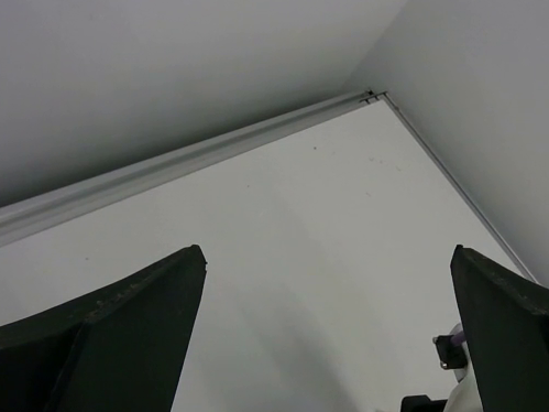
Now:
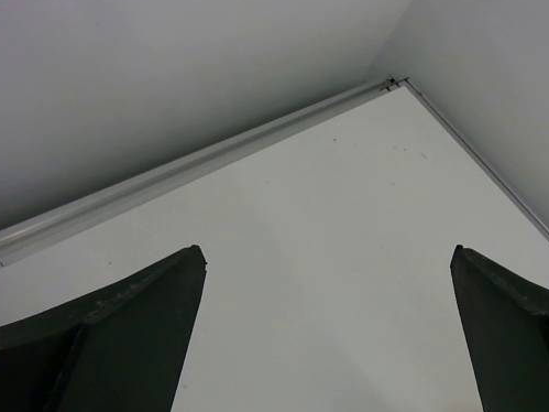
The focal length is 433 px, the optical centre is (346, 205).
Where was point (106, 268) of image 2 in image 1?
[82, 264]
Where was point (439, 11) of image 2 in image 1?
[420, 30]
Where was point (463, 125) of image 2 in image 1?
[437, 140]
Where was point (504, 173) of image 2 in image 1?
[473, 189]
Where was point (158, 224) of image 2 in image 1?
[138, 222]
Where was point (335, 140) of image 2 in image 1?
[315, 148]
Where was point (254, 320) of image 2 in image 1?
[231, 322]
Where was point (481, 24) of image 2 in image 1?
[459, 46]
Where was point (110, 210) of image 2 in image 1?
[87, 205]
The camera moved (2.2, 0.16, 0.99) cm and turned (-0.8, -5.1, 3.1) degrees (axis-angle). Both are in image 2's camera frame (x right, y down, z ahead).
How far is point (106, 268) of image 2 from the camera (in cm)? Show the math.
In image 1: (82, 264)
Lens distortion: small
Corrected for the turn = (82, 264) rotated by (0.8, 5.1, -3.1) degrees = (136, 268)
Disparity in x = 136 - 106 = 30 px
Pixels from centre = 136 - 346 = -210 px
Depth = (focal length * move right - pixels from centre * move ahead) / disparity = (433 * 2.2 - (-210) * 0.99) / 30 = (952.6 - (-207.9)) / 30 = 1160.5 / 30 = 38.7 cm
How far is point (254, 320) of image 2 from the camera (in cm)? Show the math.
In image 1: (231, 322)
Lens distortion: small
Corrected for the turn = (231, 322) rotated by (0.8, 5.1, -3.1) degrees = (278, 318)
Disparity in x = 278 - 254 = 24 px
Pixels from centre = 278 - 346 = -68 px
Depth = (focal length * move right - pixels from centre * move ahead) / disparity = (433 * 2.2 - (-68) * 0.99) / 24 = (952.6 - (-67.32)) / 24 = 1019.92 / 24 = 42.5 cm
